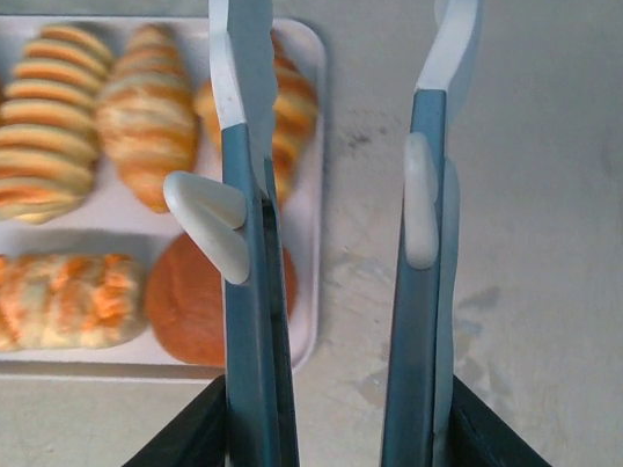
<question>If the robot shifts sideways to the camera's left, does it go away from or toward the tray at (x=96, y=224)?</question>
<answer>toward</answer>
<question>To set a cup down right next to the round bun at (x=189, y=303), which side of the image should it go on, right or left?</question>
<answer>left</answer>
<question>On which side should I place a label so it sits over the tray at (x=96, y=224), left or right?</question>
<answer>left</answer>
